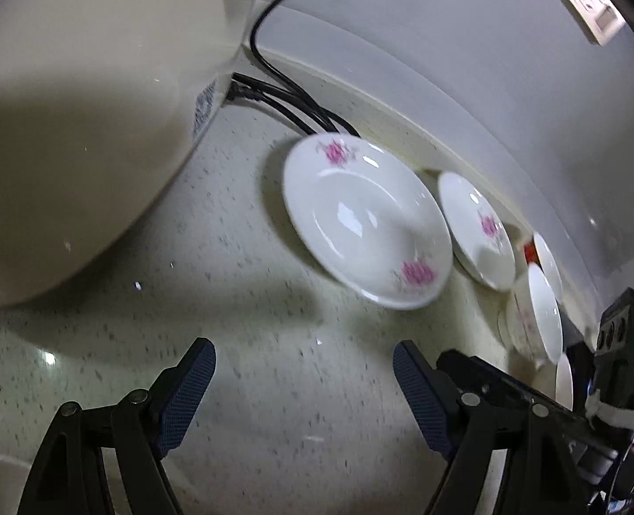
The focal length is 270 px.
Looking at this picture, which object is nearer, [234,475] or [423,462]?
[234,475]

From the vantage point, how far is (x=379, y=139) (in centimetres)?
28.0

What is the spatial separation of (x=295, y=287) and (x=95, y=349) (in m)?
0.134

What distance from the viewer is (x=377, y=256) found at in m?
0.222

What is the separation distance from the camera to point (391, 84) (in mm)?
230

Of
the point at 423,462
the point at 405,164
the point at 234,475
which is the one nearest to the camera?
the point at 234,475

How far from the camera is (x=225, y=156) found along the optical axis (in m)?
0.203

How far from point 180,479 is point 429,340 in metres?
0.210

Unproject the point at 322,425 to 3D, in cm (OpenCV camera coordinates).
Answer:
(0.5, 10.3, 14.2)

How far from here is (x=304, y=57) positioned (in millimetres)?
217

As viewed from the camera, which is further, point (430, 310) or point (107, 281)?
point (430, 310)

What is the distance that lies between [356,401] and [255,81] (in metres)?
0.299

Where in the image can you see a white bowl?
(544, 313)

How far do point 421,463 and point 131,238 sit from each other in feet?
0.875

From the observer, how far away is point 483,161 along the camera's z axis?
27.8cm

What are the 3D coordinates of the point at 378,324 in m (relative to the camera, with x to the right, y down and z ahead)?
(0.047, 0.050, 0.193)

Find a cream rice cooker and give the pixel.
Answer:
(65,141)

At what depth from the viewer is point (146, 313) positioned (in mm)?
129

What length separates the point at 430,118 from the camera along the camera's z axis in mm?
252
